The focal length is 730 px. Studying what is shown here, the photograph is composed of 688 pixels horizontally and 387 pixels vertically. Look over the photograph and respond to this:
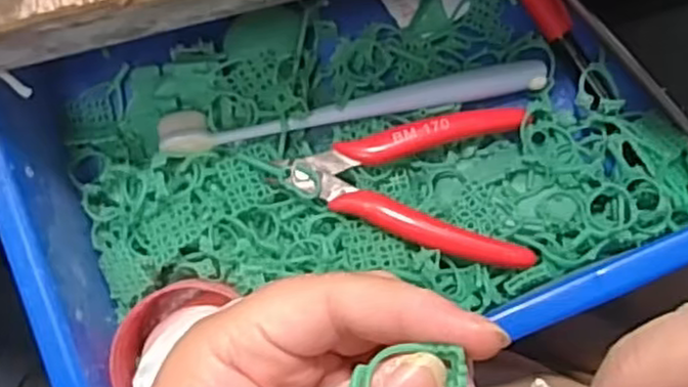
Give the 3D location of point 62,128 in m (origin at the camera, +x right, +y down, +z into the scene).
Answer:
(-0.135, -0.031, 0.350)

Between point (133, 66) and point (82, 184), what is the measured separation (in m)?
0.062

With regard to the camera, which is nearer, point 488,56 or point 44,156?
point 44,156

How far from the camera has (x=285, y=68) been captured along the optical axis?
33.8cm

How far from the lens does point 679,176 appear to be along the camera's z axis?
33.6 cm

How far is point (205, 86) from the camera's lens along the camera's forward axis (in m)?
0.340

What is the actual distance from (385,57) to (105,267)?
164 mm

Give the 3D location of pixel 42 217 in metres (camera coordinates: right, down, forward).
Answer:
(-0.123, 0.010, 0.297)

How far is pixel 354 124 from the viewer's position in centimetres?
34.8

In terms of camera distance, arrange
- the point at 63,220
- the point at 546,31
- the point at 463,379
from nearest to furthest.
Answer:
the point at 463,379, the point at 63,220, the point at 546,31

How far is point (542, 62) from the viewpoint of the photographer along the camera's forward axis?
0.350 m

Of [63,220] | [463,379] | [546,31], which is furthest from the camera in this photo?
[546,31]

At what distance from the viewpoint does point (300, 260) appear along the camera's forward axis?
0.331m

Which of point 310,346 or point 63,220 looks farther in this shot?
point 63,220

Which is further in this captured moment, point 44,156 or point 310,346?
point 44,156

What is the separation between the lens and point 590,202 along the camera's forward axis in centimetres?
33.4

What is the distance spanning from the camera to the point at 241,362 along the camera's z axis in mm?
180

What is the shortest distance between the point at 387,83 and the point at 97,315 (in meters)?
0.171

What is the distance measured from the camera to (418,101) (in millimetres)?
347

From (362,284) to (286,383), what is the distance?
33 mm

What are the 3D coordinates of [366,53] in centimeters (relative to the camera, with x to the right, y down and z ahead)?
(1.1, -6.7, 34.7)

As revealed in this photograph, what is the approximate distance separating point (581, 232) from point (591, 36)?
0.099 metres

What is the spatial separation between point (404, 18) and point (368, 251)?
0.119m
